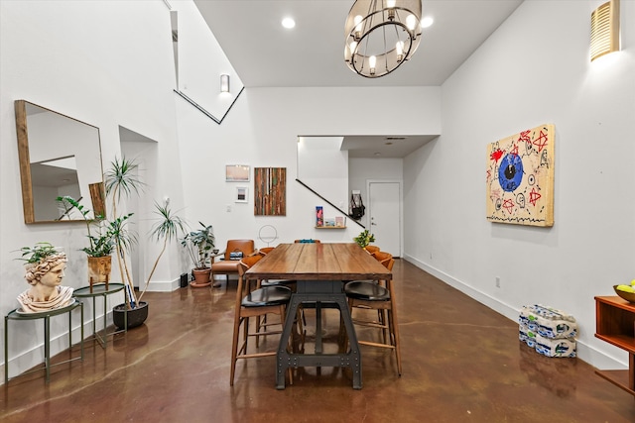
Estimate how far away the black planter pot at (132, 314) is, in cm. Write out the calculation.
Endpoints: (112, 315), (148, 315)
True size ≈ 38.2 cm
Size in the image = 148 - 112 = 36 px
Focal length ≈ 280 px
Distance = focal length × true size / size in the image = 280 × 38.2 / 36 = 297.1 cm
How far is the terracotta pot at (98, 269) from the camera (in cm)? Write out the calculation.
Endpoints: (99, 256), (99, 283)
True size ≈ 25.2 cm
Size in the image = 283 - 256 = 27 px
Distance = focal length × true size / size in the image = 280 × 25.2 / 27 = 261.3 cm
